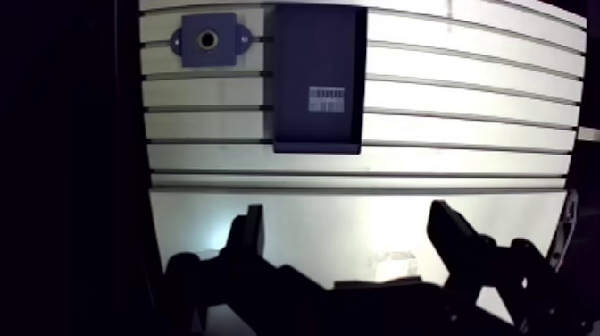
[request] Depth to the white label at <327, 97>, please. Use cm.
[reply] 48.1
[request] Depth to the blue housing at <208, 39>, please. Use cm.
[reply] 43.9
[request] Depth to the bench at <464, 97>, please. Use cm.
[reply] 48.5
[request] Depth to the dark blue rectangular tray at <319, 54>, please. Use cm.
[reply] 46.1
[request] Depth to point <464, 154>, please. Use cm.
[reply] 51.6
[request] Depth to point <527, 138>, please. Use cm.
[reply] 50.5
